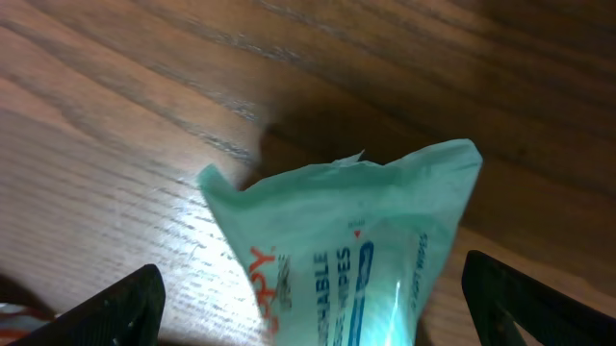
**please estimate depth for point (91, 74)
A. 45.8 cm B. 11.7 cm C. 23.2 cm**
B.

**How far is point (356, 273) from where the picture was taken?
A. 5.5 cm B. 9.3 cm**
B.

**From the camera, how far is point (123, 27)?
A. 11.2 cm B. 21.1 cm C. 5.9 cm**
A.

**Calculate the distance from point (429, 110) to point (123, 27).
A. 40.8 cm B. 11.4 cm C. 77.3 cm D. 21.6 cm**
B.

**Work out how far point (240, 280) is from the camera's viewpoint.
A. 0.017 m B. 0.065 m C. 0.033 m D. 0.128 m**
D.

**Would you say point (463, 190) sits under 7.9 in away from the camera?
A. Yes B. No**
A.

